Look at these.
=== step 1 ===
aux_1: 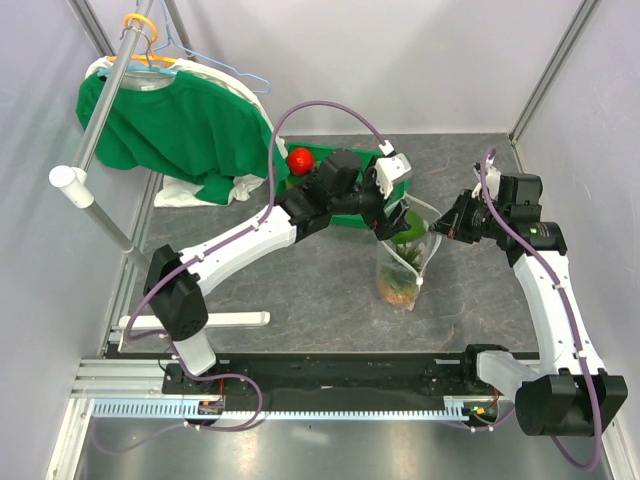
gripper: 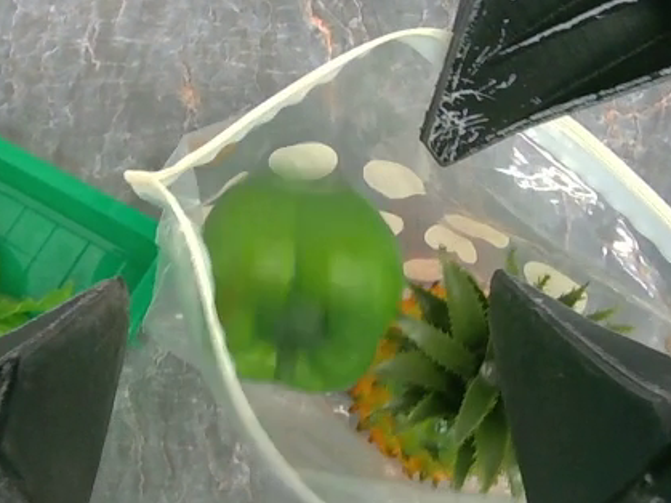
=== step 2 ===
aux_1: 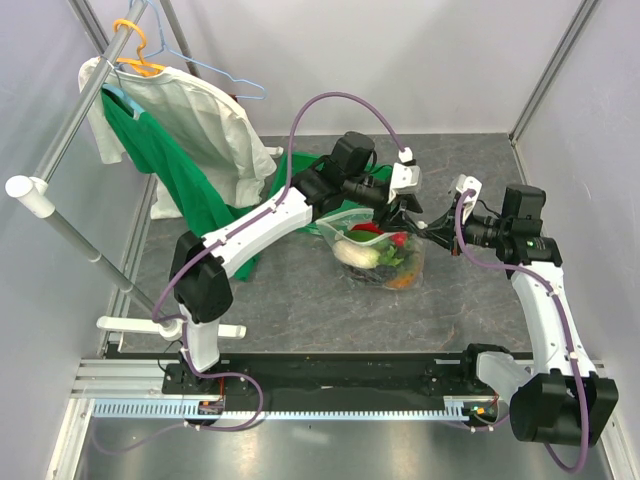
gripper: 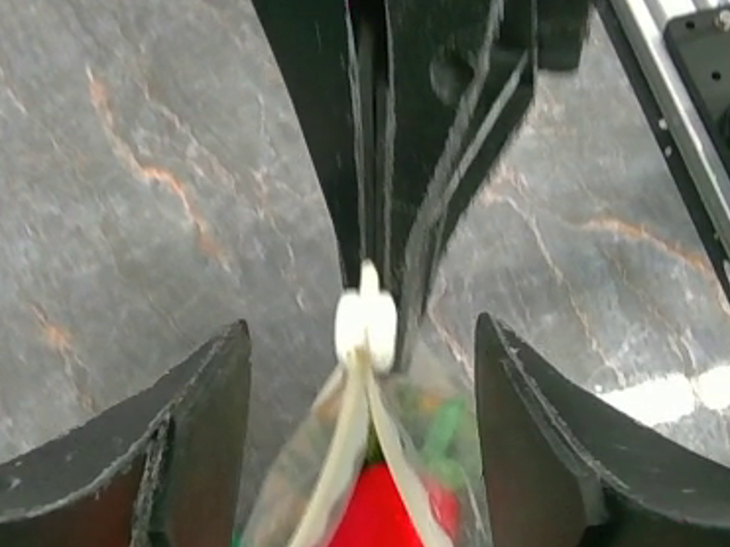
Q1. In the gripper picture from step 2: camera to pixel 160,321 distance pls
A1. It's 43.9 cm away.

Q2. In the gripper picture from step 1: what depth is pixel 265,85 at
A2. It's about 44.7 cm away.

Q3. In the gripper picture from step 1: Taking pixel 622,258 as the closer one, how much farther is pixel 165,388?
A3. Pixel 165,388 sits 17.7 cm further back.

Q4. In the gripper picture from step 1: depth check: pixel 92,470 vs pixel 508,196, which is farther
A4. Farther: pixel 508,196

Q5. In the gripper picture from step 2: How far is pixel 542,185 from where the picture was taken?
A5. That's 45.3 cm.

